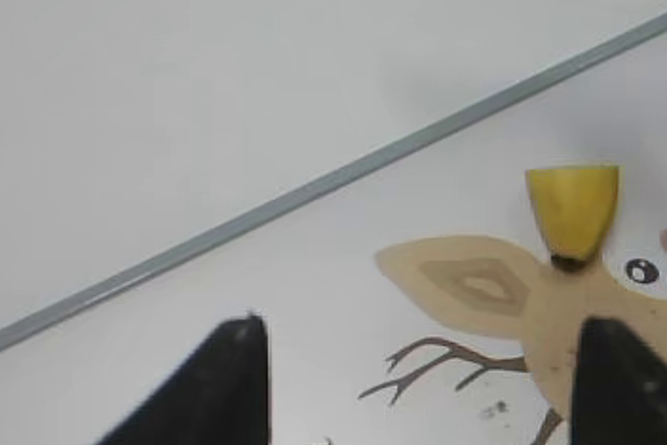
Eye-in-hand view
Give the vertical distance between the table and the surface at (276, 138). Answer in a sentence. The surface at (276, 138) is 0.0 cm above the table.
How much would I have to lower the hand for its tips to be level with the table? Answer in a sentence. The tool tip's height over the table is 19.5 cm.
